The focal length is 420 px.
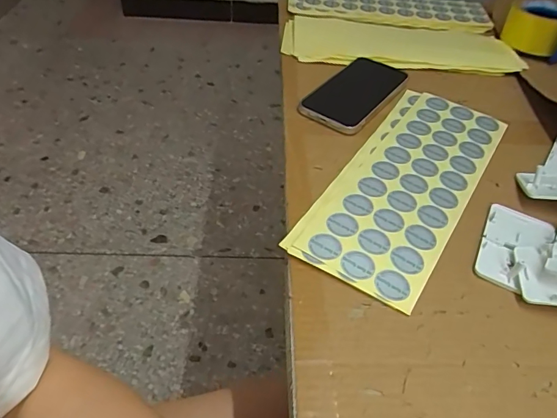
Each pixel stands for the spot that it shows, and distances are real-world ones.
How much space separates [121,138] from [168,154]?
0.660 feet

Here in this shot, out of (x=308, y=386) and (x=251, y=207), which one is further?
(x=251, y=207)

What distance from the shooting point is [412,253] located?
0.33 metres

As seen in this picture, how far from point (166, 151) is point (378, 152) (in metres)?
1.18

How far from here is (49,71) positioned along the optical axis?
1804 mm

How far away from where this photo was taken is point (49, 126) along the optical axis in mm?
1554

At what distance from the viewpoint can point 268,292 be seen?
1.14 meters

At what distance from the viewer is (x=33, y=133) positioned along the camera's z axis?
5.052 ft

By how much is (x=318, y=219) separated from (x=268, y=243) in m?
0.90

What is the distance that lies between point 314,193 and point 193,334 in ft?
2.63

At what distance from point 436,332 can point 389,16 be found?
0.54 metres

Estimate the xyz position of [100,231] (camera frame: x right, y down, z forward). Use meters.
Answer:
(-0.530, 0.067, 1.255)

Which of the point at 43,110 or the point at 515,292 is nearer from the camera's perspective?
the point at 515,292

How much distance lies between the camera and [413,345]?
283mm

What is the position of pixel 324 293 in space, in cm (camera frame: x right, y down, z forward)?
(3.4, 6.2, 30.9)

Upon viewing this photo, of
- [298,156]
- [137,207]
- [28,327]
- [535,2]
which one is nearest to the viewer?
[28,327]

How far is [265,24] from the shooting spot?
2.02 metres

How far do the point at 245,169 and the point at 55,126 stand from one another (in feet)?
2.39

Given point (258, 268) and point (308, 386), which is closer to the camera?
point (308, 386)

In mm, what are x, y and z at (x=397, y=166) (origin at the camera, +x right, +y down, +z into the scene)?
(114, -40, 402)

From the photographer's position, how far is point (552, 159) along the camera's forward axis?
16.66 inches

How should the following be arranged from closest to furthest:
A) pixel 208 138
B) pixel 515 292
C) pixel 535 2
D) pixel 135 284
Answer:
pixel 515 292
pixel 535 2
pixel 135 284
pixel 208 138

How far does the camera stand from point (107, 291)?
3.662ft
